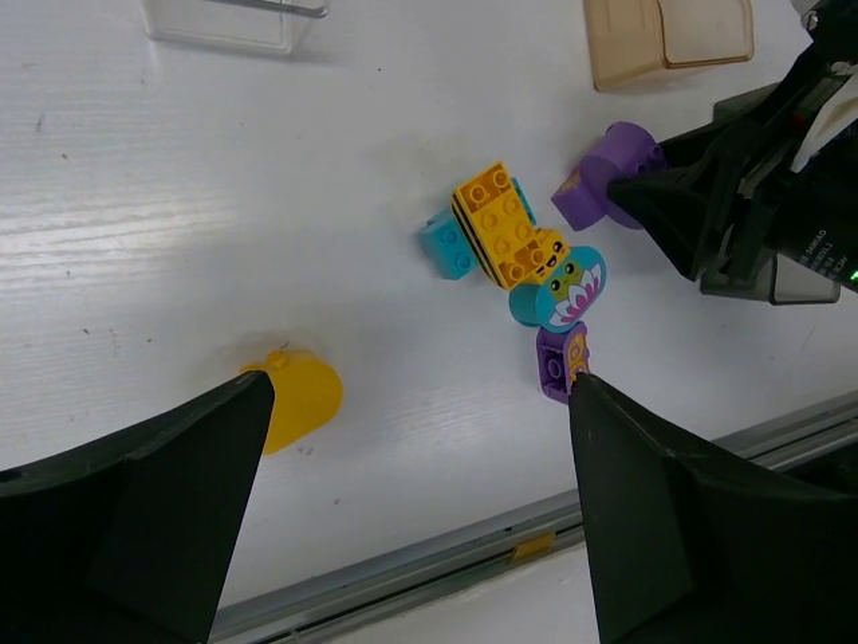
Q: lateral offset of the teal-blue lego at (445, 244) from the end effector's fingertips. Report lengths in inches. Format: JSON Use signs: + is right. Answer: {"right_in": 0.6}
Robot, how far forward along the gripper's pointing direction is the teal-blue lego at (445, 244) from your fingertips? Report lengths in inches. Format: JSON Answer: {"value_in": 5.5}
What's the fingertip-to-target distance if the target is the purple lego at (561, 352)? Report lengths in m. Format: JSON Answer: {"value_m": 0.218}
